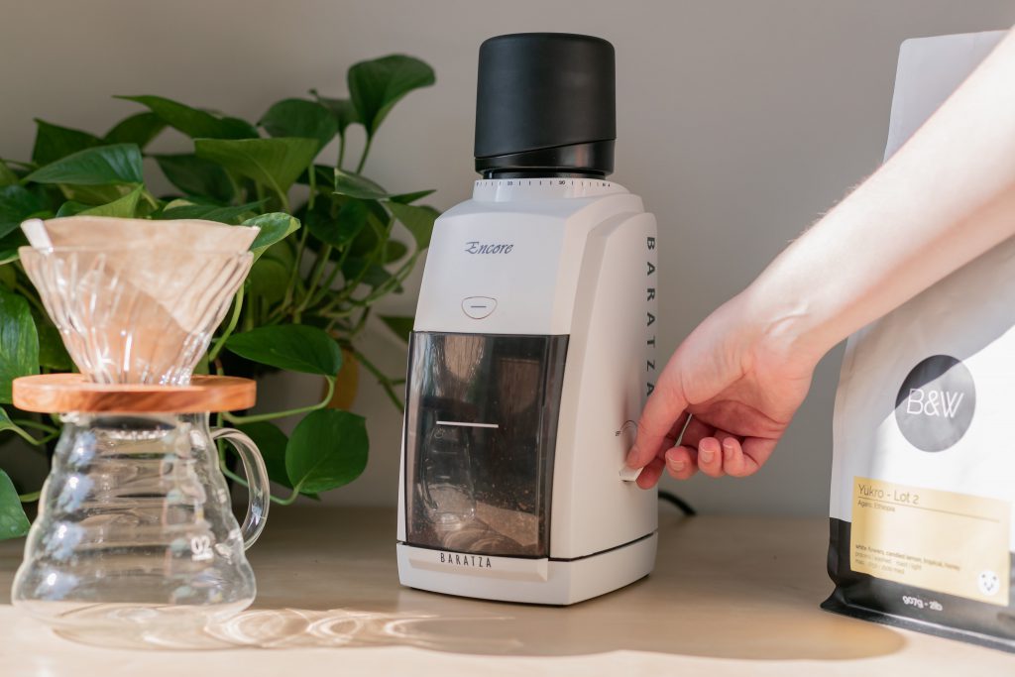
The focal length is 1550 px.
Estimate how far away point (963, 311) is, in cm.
87.2
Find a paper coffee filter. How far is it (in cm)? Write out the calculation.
Location: (137, 289)
Opposite edges: (36, 285), (233, 293)
Apparent size = sqrt((233 - 36)^2 + (293 - 285)^2) = 197 px
True size ≈ 10.2 cm
Distance from the camera = focal length * true size / apparent size = 1550 * 10.2 / 197 = 80.3 cm
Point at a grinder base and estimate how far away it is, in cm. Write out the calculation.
Location: (525, 573)
Opposite edges: (399, 575), (649, 570)
Apparent size = sqrt((649 - 399)^2 + (575 - 570)^2) = 250 px
True size ≈ 15.0 cm
Distance from the camera = focal length * true size / apparent size = 1550 * 15.0 / 250 = 93.0 cm
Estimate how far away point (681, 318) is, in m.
1.229
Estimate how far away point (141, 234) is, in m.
0.792
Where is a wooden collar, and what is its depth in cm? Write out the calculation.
Location: (131, 395)
Opposite edges: (13, 394), (255, 395)
Apparent size = sqrt((255 - 13)^2 + (395 - 394)^2) = 242 px
True size ≈ 12.2 cm
Distance from the camera = focal length * true size / apparent size = 1550 * 12.2 / 242 = 78.1 cm
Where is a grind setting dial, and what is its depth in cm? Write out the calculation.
Location: (541, 188)
Opposite edges: (472, 191), (622, 186)
Apparent size = sqrt((622 - 472)^2 + (191 - 186)^2) = 150 px
True size ≈ 9.2 cm
Distance from the camera = focal length * true size / apparent size = 1550 * 9.2 / 150 = 95.1 cm
